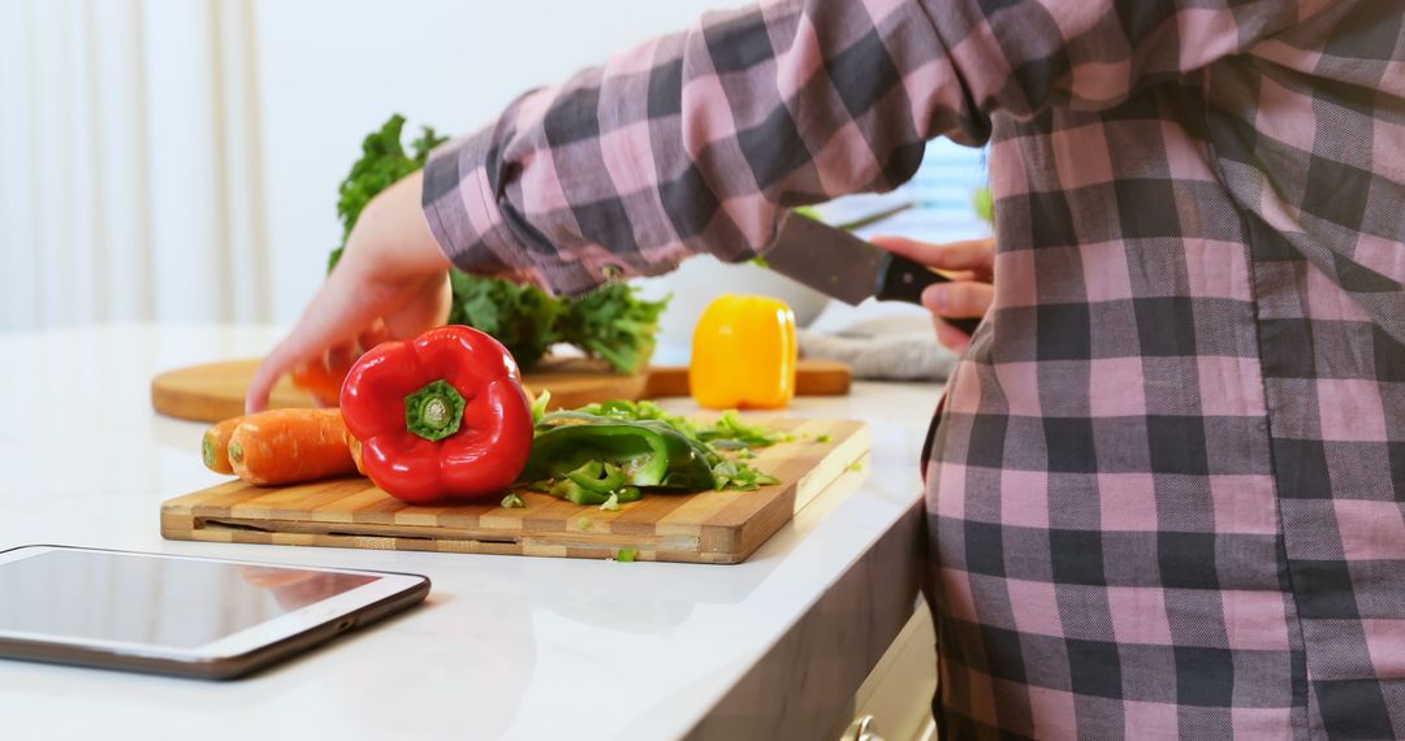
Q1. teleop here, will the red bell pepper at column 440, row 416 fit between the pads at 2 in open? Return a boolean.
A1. false

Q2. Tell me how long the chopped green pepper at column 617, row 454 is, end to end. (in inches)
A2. roughly 3.4 in

